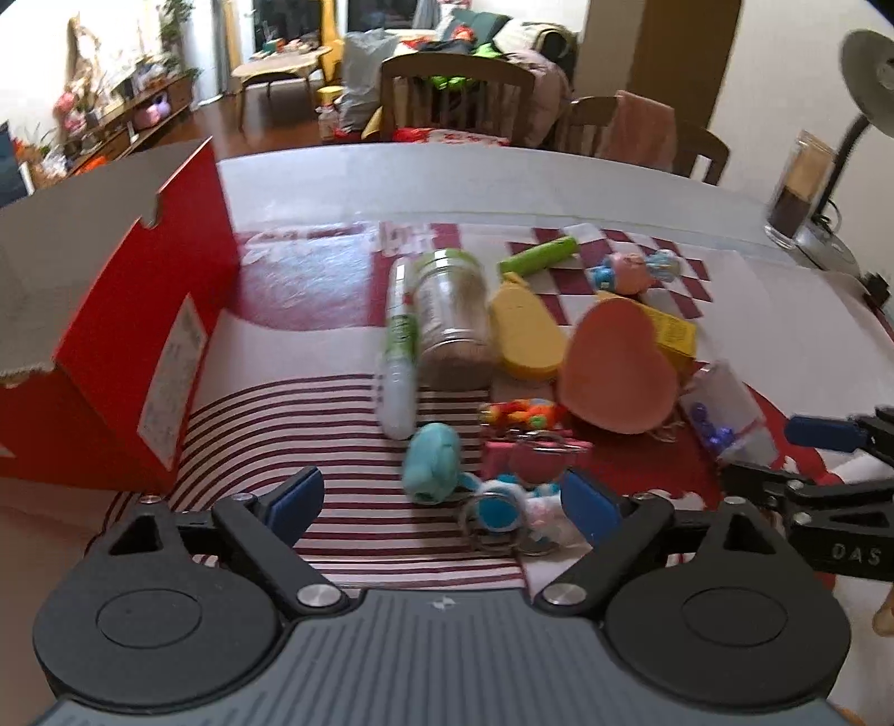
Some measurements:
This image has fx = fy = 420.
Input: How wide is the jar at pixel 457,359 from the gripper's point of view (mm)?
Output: About 38 millimeters.
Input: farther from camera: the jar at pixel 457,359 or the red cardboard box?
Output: The jar.
